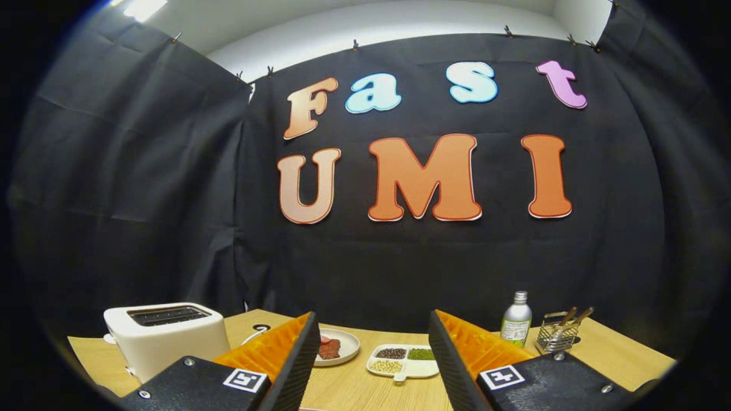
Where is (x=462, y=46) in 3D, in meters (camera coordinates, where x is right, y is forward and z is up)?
(0.413, 0.838, 0.809)

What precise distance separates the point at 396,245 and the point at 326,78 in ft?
3.130

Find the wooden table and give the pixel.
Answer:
(414, 409)

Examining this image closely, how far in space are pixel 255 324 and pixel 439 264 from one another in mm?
603

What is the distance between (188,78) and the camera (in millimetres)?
874

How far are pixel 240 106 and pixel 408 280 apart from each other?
1355 mm

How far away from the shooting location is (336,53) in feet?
3.642

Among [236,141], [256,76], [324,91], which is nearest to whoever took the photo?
[324,91]

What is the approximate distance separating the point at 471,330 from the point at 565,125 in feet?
3.001

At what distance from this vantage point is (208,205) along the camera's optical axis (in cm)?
99.9

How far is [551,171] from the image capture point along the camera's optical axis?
637 millimetres

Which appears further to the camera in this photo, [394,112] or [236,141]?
[236,141]

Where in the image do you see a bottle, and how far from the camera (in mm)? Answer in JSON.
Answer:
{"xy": [515, 319], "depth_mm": 374}

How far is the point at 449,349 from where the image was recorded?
96 mm

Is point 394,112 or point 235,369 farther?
point 394,112

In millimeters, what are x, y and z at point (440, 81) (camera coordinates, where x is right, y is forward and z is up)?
(286, 843, 554)

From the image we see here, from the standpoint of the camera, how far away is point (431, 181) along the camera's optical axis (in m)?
0.779

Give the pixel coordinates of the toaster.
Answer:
(167, 340)

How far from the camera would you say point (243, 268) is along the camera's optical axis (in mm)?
1040

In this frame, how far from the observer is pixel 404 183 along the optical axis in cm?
81.4
